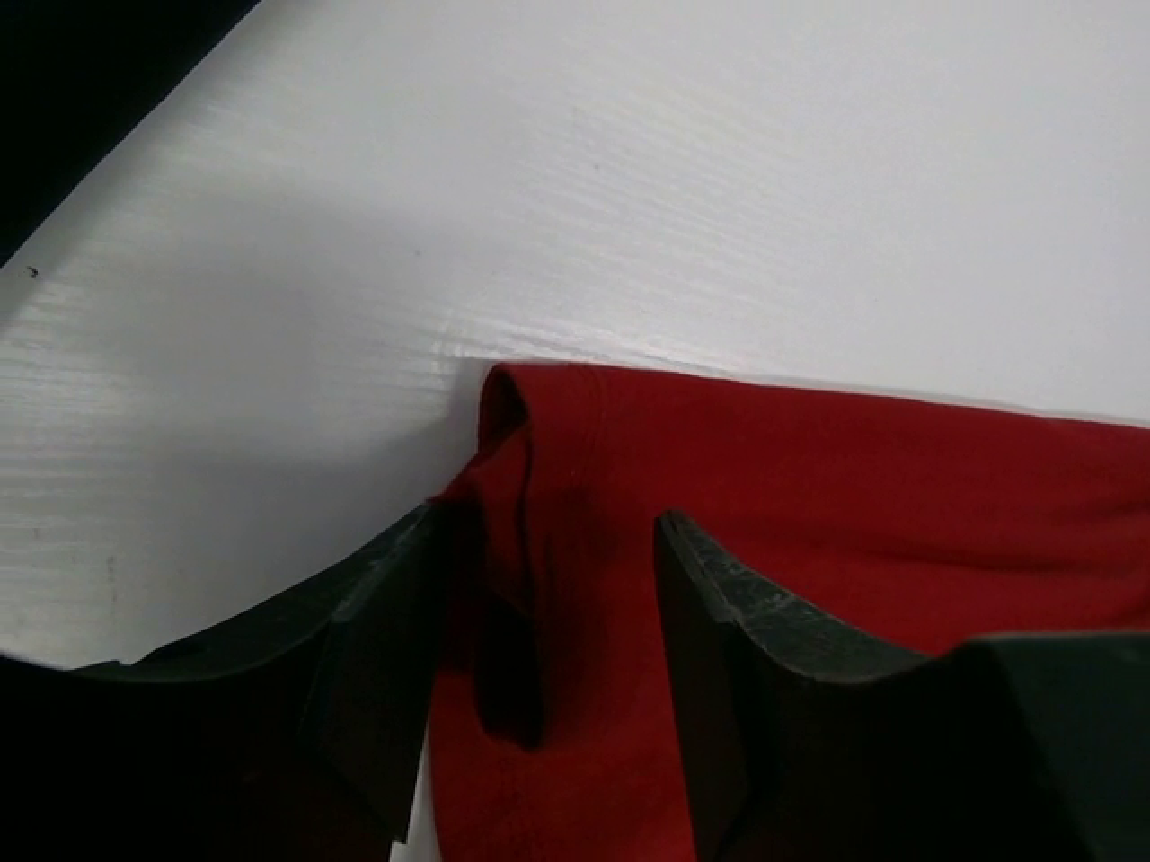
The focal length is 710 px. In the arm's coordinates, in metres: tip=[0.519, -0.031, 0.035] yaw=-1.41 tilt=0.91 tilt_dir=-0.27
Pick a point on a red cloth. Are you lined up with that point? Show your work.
Red cloth: at (937, 525)
Spot straight below the gripper: (543, 513)
Error right in the image ≈ 0.127 m
Error up in the image ≈ -0.016 m
Image right, in the arm's axes = (cos(yaw), sin(yaw)) = (cos(-1.41), sin(-1.41)) = (0.160, -0.987)
Image up, in the arm's axes = (-sin(yaw), cos(yaw)) = (0.987, 0.160)
Move = error right * image right + error up * image up = 0.127 * (0.160, -0.987) + (-0.016) * (0.987, 0.160) = (0.005, -0.128) m
New position = tip + move = (0.519, -0.031) + (0.005, -0.128) = (0.524, -0.159) m
Distance to move = sqrt(0.005^2 + (-0.128)^2) = 0.128 m
Lined up (within 0.02 m)? 0.128 >= 0.02, so no
